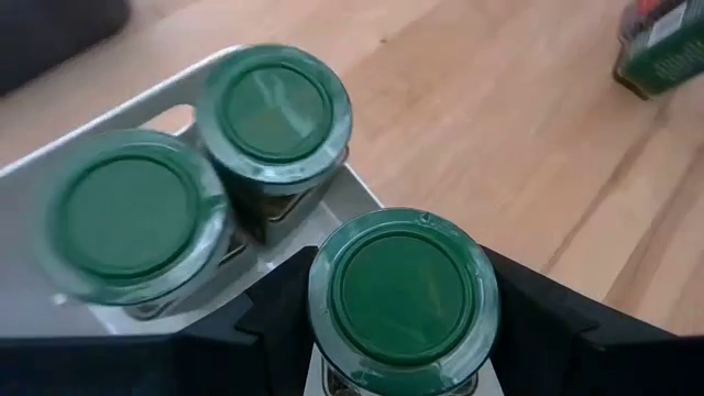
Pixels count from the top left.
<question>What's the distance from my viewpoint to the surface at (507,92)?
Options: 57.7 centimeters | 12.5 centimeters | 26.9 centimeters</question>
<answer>26.9 centimeters</answer>
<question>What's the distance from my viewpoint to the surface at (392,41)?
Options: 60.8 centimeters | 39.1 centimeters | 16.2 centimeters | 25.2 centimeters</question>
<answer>25.2 centimeters</answer>
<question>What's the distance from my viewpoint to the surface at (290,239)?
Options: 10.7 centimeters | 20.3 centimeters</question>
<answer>20.3 centimeters</answer>
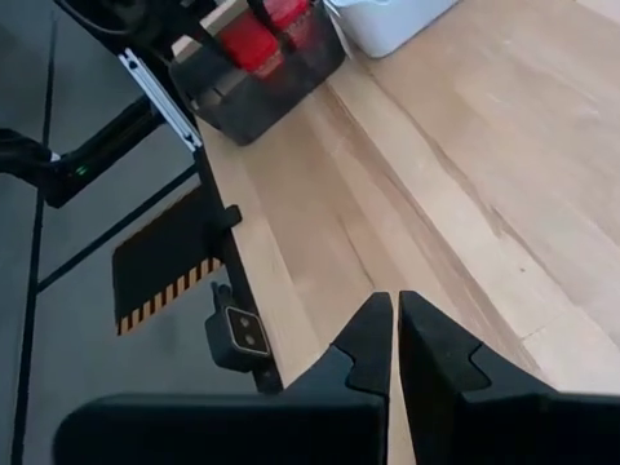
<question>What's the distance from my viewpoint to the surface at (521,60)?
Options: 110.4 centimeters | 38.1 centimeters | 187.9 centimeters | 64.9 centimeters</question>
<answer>38.1 centimeters</answer>
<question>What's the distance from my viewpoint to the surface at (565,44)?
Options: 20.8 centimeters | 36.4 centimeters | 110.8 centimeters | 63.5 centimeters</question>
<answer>36.4 centimeters</answer>
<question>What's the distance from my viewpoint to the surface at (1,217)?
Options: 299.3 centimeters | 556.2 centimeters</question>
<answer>299.3 centimeters</answer>
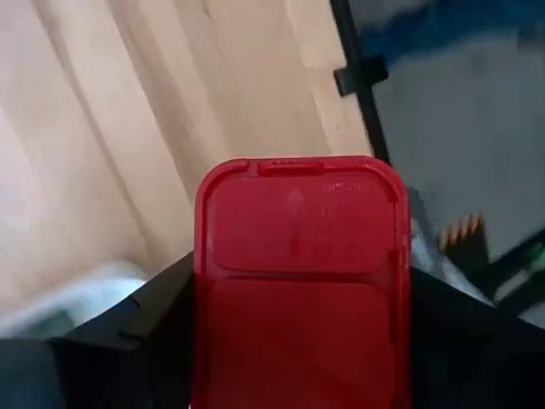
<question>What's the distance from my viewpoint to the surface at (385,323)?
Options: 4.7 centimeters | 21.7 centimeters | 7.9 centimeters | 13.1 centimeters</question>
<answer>7.9 centimeters</answer>
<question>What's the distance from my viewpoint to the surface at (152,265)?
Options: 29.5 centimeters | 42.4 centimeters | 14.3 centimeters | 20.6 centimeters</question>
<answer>29.5 centimeters</answer>
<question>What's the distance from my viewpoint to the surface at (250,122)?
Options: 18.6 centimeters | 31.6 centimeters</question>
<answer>31.6 centimeters</answer>
